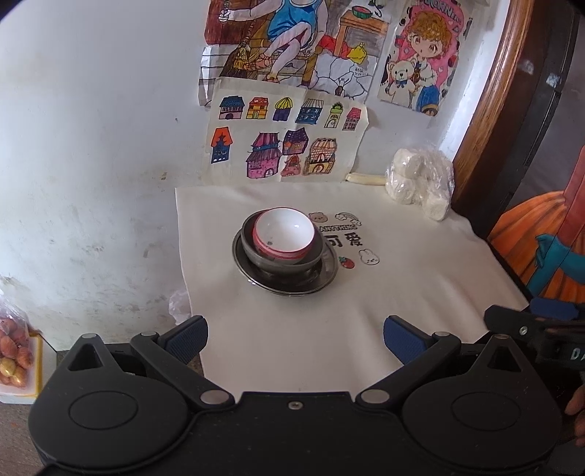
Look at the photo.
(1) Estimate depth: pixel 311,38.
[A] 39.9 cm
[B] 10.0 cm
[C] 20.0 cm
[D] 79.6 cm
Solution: A
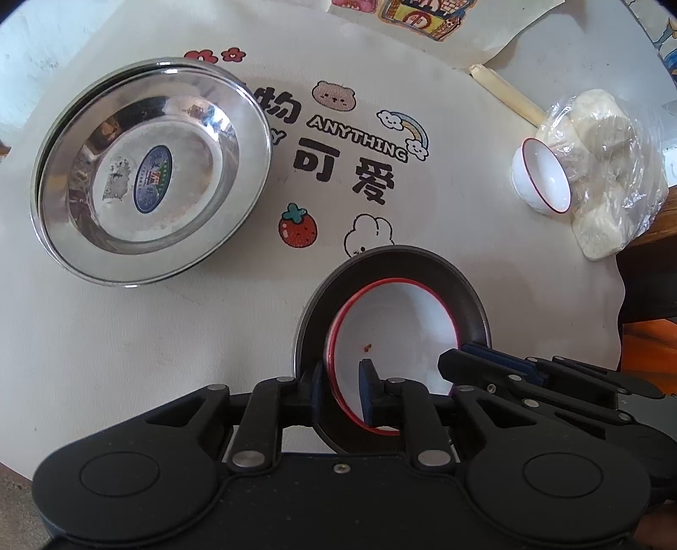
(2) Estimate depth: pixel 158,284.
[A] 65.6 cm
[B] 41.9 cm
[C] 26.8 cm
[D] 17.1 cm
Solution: D
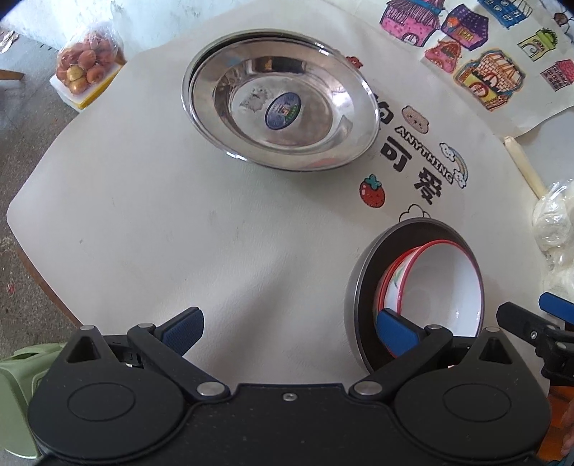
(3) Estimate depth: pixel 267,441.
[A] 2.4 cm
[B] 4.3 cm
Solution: B
